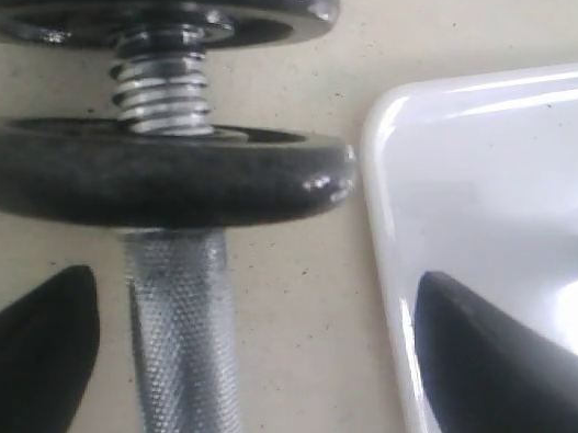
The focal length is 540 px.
The distance between the lens and the spot at x=551, y=29 is 12.2in.
The z-distance from the camera to the spot at x=365, y=281 is 8.9in.
In this image, the spot at x=512, y=50 is behind the spot at x=333, y=214 by roughly 2.7in.
A straight line from the spot at x=380, y=269 to the spot at x=351, y=390 would be 2.0in long.
From the viewpoint of this photo, the spot at x=380, y=269 is 9.1in away.
